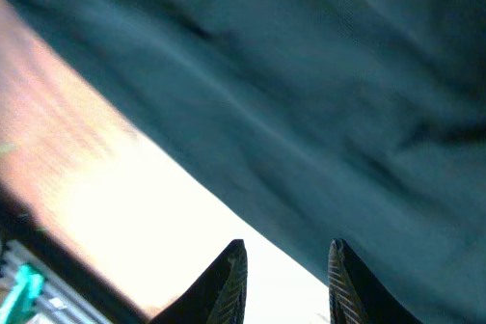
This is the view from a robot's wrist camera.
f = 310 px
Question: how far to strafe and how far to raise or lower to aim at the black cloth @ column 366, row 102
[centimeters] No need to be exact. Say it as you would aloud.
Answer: right by four centimetres, up by two centimetres

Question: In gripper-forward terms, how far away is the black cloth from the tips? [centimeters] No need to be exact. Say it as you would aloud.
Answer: nine centimetres

